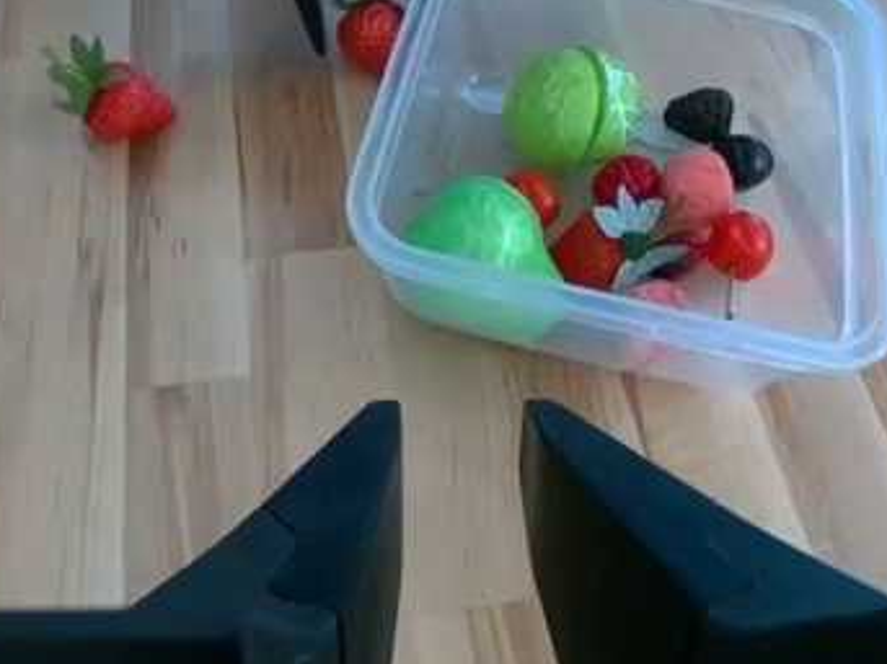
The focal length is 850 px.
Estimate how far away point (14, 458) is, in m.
0.272
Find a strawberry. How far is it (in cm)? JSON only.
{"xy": [122, 104], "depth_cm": 32.9}
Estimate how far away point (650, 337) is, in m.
0.254
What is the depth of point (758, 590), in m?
0.061
